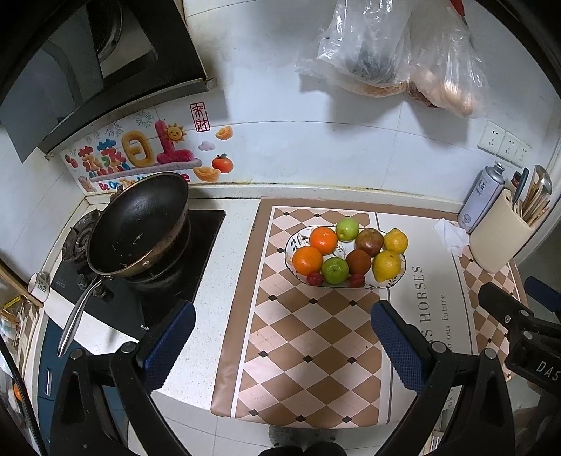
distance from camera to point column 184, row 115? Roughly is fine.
~42 cm
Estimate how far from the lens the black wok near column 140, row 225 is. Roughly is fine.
~49 cm
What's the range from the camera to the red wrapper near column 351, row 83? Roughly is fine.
red wrapper not visible
